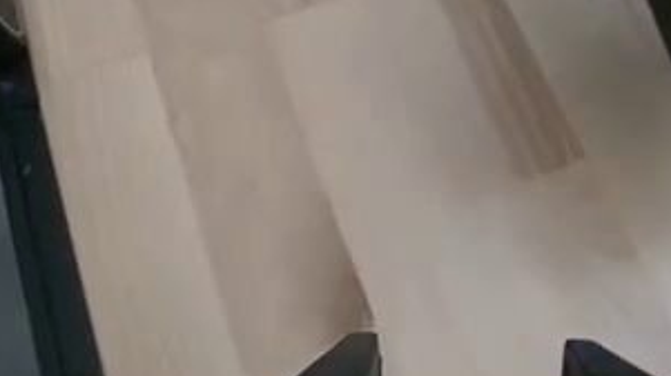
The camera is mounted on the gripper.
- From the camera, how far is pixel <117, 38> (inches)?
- 11.9in
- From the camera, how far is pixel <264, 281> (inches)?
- 10.0in
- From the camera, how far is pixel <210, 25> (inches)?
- 11.8in
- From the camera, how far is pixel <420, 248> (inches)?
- 10.0in
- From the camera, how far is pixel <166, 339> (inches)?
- 9.9in
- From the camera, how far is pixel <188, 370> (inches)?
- 9.7in
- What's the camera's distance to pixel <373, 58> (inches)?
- 11.3in
